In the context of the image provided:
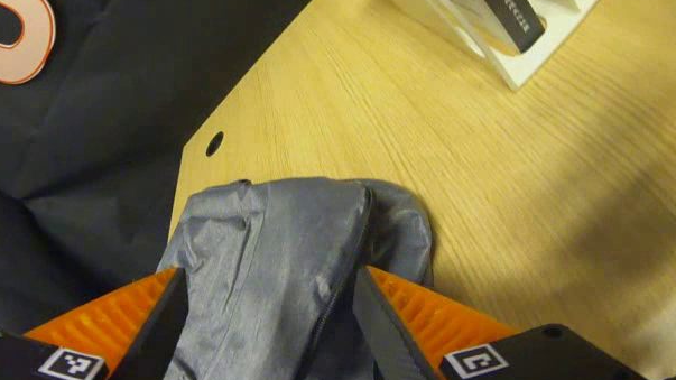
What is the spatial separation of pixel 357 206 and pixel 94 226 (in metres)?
0.95

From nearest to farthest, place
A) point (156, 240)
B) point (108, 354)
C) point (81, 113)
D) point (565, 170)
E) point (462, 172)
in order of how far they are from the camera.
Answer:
point (108, 354) < point (565, 170) < point (462, 172) < point (81, 113) < point (156, 240)

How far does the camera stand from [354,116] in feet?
1.31

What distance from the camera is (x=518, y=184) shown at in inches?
9.30

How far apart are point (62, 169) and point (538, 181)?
1009 mm

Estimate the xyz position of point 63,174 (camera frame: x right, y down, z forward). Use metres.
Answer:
(-0.727, -0.014, 0.760)

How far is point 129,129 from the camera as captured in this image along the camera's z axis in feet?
2.38

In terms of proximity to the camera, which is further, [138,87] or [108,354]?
[138,87]

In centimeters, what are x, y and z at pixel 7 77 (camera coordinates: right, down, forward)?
(-72.7, -24.9, 50.5)

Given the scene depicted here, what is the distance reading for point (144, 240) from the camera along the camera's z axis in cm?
90.9

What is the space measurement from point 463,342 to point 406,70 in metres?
0.33

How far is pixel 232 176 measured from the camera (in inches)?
21.84

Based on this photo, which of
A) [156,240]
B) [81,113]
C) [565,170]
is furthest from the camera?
[156,240]

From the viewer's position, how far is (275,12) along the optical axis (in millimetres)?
621

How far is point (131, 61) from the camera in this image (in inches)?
23.55

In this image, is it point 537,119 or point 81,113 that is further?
point 81,113

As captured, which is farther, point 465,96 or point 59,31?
point 59,31

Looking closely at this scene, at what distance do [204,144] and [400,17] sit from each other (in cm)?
50.4

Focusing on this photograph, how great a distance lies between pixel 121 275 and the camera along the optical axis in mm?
870

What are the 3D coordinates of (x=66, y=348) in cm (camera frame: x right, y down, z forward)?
(-7.1, 5.7, 7.1)

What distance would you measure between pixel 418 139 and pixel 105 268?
3.129 ft

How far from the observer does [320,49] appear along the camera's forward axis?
20.50 inches

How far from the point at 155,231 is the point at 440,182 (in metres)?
0.88
